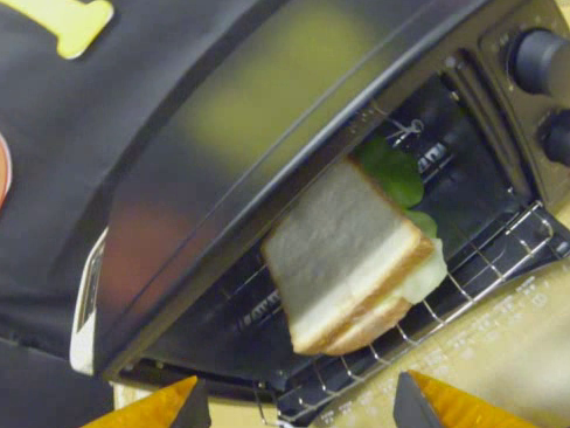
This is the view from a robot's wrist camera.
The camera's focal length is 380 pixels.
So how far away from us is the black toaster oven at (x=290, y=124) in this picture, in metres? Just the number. 0.151
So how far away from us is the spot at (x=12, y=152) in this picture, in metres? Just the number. 0.500
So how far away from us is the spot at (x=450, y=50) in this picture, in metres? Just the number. 0.125
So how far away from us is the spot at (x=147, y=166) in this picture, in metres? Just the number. 0.308
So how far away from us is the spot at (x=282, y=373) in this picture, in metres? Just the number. 0.272
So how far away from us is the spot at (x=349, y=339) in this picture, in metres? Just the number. 0.202
